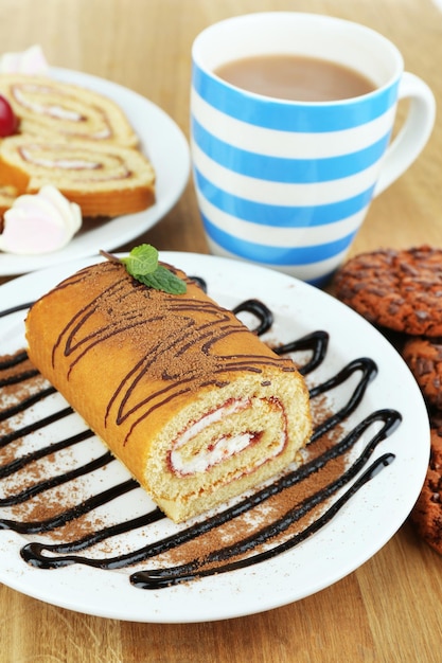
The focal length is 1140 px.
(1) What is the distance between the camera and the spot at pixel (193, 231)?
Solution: 21.0 inches.
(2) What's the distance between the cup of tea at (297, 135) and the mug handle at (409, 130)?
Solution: 3.1 inches.
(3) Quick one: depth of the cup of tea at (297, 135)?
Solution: 17.2 inches.
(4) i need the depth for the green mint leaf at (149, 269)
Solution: 16.9 inches.
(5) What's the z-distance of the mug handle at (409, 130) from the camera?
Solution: 19.5 inches.
